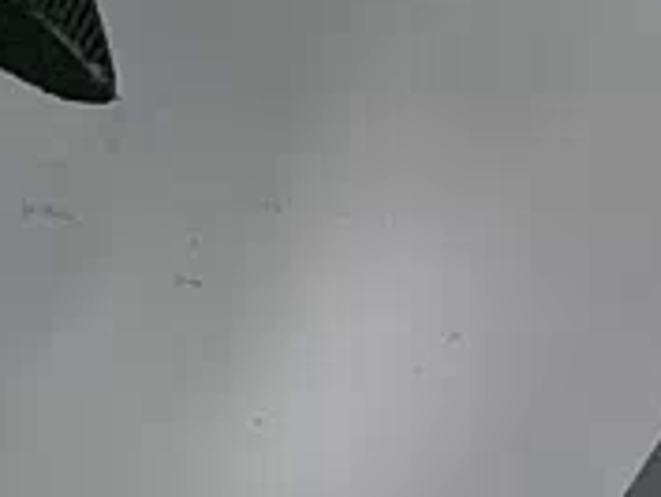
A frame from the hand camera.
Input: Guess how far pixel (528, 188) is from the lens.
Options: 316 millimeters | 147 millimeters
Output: 316 millimeters
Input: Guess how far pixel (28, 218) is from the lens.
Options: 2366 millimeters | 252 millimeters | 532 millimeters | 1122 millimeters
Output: 252 millimeters
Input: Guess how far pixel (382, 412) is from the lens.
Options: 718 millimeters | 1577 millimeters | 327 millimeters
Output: 327 millimeters
